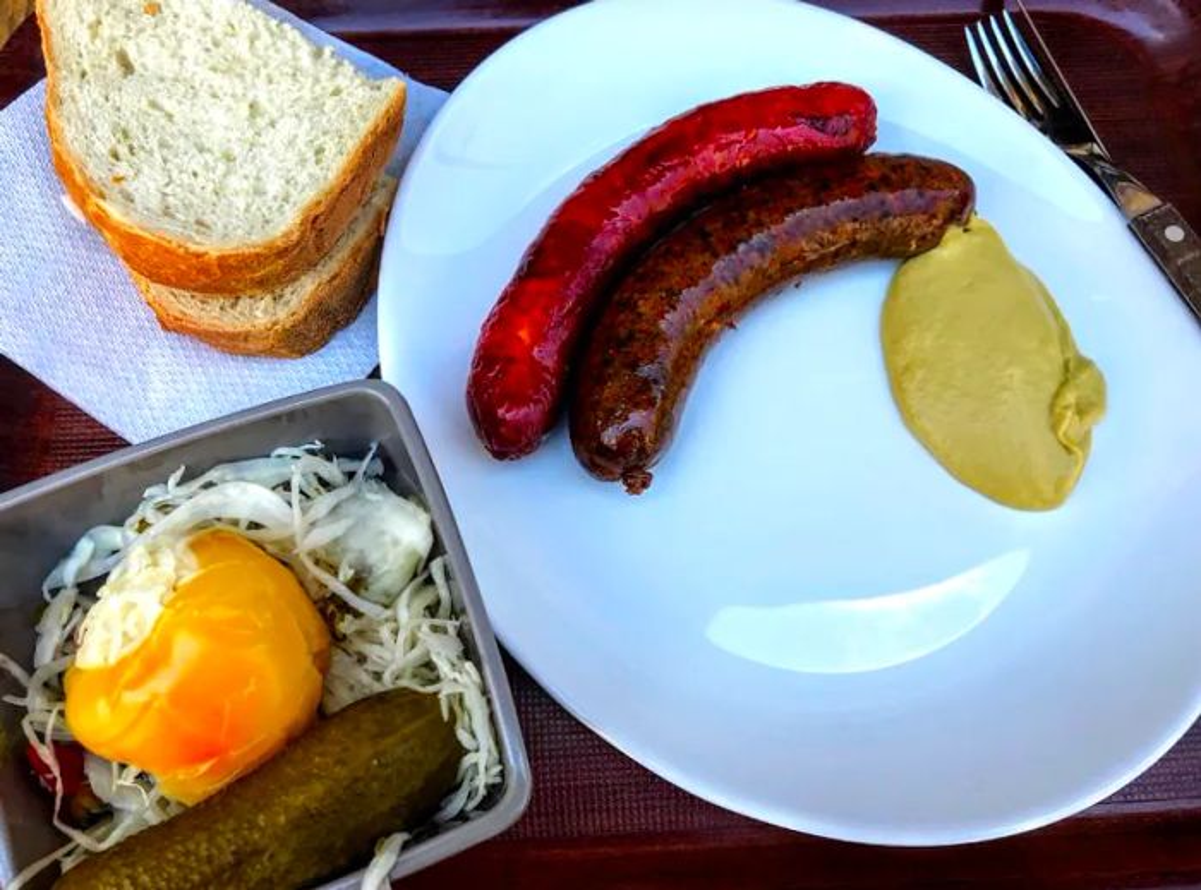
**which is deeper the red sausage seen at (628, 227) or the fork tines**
fork tines

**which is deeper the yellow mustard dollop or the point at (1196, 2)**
point at (1196, 2)

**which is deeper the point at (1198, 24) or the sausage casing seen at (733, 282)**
point at (1198, 24)

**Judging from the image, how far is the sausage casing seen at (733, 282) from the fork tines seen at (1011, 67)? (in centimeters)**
15.6

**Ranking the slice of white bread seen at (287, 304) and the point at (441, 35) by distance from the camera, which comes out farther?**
point at (441, 35)

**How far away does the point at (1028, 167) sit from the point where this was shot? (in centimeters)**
54.3

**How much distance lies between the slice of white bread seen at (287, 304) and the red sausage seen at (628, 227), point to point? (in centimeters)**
10.5

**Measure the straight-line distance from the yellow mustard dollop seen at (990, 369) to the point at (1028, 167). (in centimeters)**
7.7

